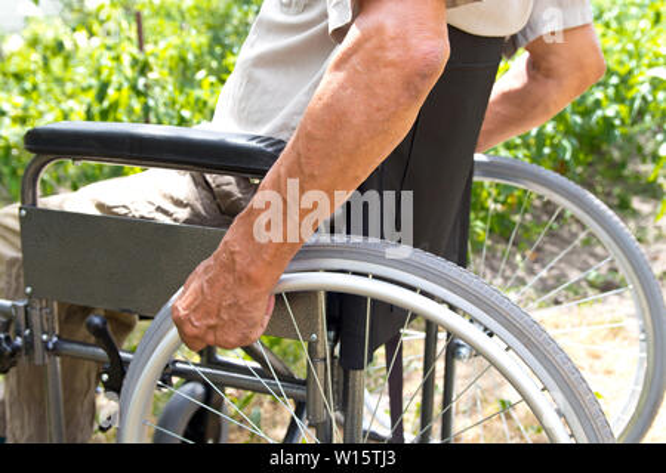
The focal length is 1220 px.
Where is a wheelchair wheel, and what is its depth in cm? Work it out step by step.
Position in the image: (363, 398)
Endpoints: (132, 367), (572, 367)
Apparent size = 572 - 132 = 440 px
True size ≈ 54.0 cm
Distance from the camera = focal length × true size / apparent size = 1220 × 54.0 / 440 = 149.7 cm
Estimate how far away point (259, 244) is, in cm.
135.5
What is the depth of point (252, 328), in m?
1.401
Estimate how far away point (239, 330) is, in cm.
139.7
